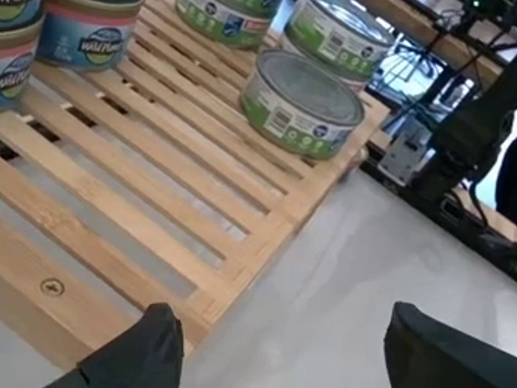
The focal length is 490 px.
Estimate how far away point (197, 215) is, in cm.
24.6
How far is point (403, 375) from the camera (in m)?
0.095
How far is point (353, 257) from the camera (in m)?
0.570
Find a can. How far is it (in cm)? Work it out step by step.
Location: (301, 106)
Edge pixels: (252, 75), (346, 137)
Apparent size = √((346 - 252)² + (137 - 75)²) = 113 px
Actual size ≈ 7.5 cm
Depth = focal length · actual size / apparent size = 490 · 7.5 / 113 = 32.5 cm
